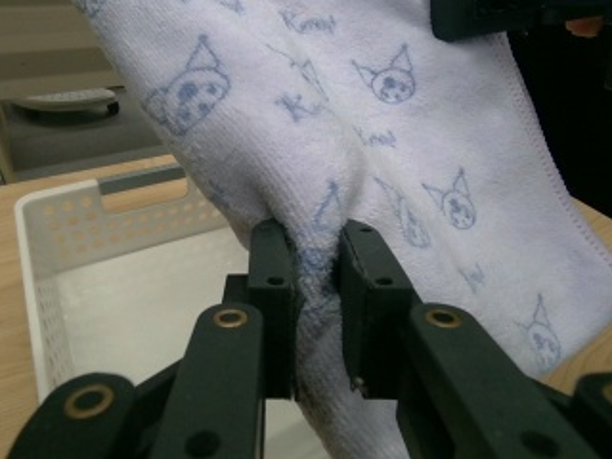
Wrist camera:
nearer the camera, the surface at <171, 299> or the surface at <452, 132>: The surface at <452, 132>.
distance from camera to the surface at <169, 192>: 18.9 inches.
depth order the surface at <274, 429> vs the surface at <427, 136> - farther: The surface at <274, 429>.
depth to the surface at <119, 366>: 11.9 inches.
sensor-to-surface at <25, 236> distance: 11.2 inches.
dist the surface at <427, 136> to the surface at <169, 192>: 14.7 inches.
